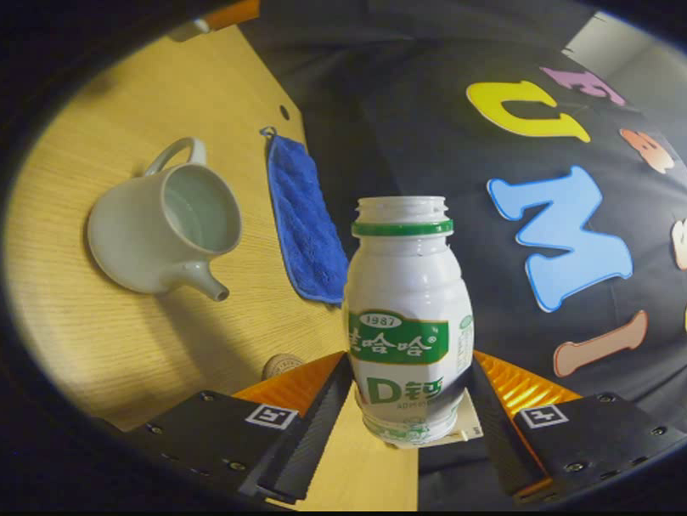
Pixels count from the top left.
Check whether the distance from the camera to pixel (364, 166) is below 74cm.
Yes
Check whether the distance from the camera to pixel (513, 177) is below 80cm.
Yes
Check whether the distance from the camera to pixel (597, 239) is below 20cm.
No
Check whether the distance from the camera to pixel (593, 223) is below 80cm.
Yes
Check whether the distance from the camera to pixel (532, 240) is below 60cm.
Yes
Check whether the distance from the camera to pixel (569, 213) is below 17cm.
No
